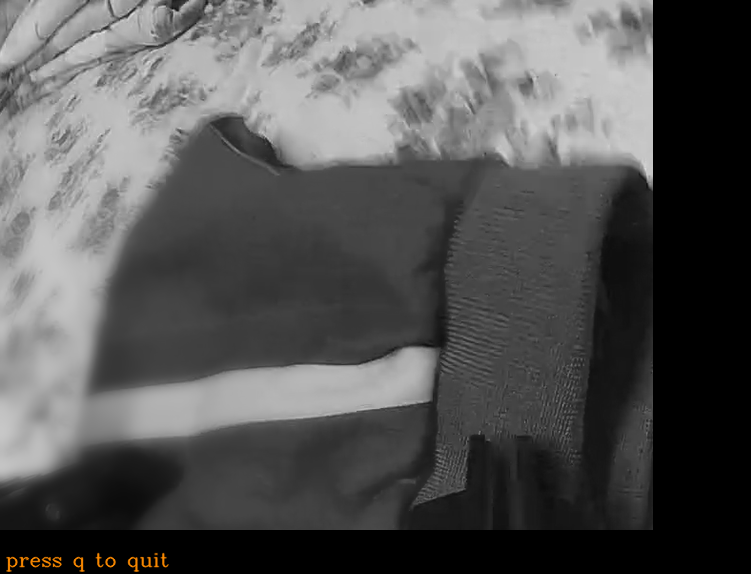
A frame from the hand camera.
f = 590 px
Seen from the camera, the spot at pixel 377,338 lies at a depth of 14.6 centimeters.
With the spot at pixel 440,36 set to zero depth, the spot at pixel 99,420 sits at -7.5 centimeters.
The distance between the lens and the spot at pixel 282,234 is 17.8 centimeters.
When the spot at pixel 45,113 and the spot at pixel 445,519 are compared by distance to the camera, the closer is the spot at pixel 445,519.
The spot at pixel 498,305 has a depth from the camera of 12.9 centimeters.
